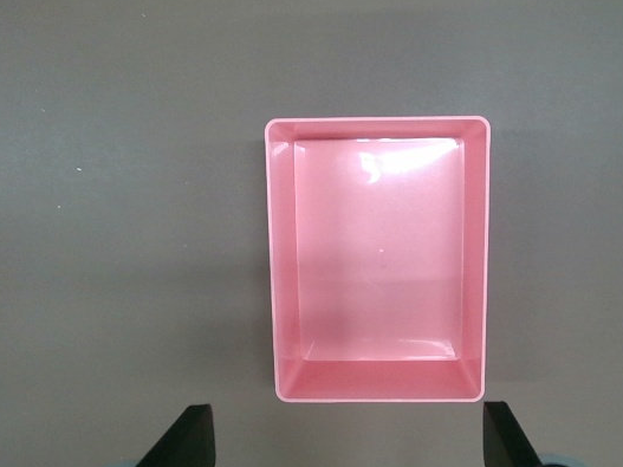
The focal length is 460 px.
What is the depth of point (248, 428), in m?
0.641
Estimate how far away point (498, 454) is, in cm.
13.2
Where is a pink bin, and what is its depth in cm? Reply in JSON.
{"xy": [380, 200], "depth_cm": 59.5}
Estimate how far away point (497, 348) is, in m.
0.618
